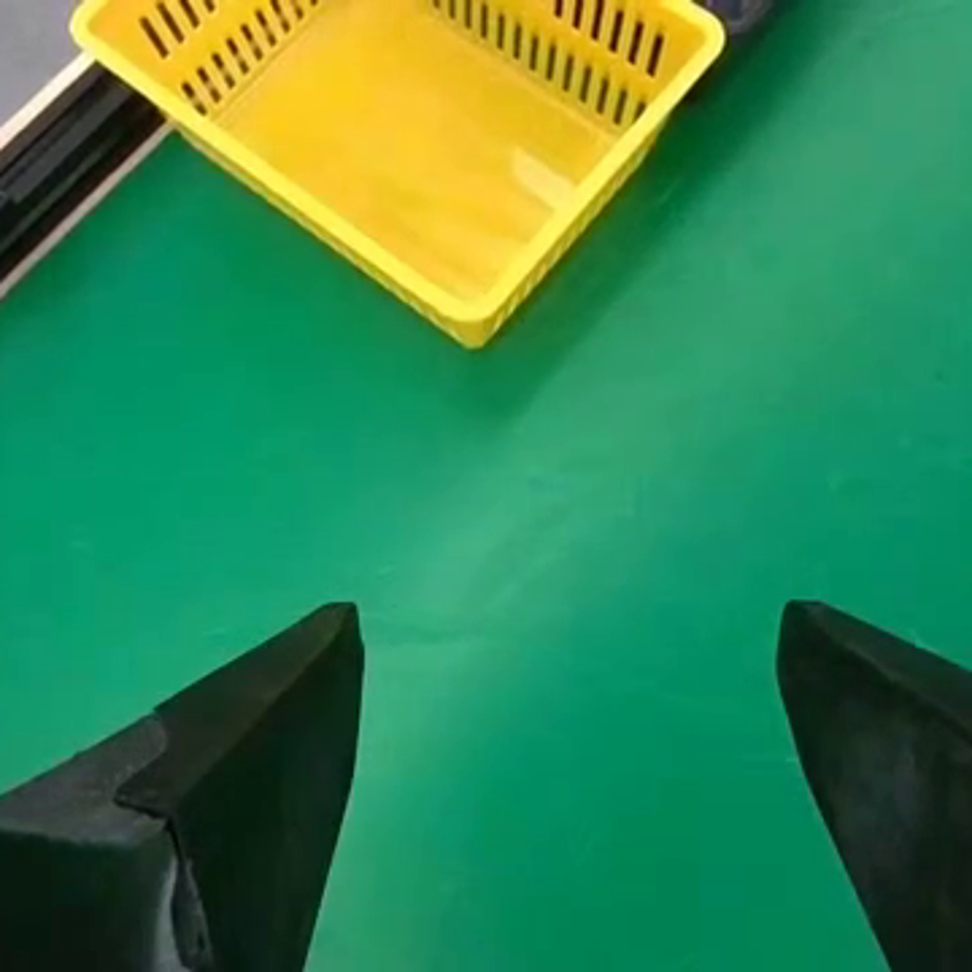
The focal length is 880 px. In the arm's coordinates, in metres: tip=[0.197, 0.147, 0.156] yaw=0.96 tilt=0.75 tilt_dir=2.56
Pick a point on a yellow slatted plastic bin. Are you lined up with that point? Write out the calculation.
Yellow slatted plastic bin: pixel (438, 122)
Spot straight below the gripper: (545, 769)
Error right in the image: about -0.032 m
Error up in the image: about 0.201 m
Image right, in the arm's axes = (cos(yaw), sin(yaw)) = (cos(0.96), sin(0.96)) = (0.574, 0.819)
Image up, in the arm's axes = (-sin(yaw), cos(yaw)) = (-0.819, 0.574)
Move = error right * image right + error up * image up = -0.032 * (0.574, 0.819) + 0.201 * (-0.819, 0.574) = (-0.183, 0.089) m
New position = tip + move = (0.197, 0.147) + (-0.183, 0.089) = (0.014, 0.236) m
Length of the move = sqrt((-0.183)^2 + 0.089^2) = 0.203 m
Lined up (within 0.02 m)? 0.203 >= 0.02, so no
